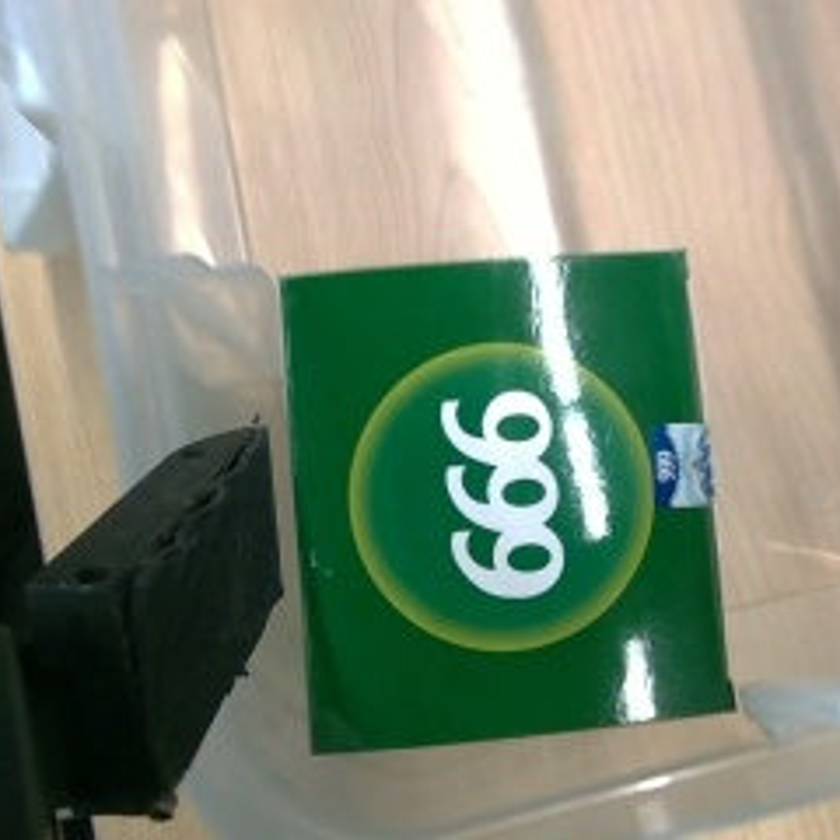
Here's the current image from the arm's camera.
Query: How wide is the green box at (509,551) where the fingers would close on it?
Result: 7.0 centimeters
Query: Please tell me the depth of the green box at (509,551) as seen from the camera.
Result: 13.0 centimeters
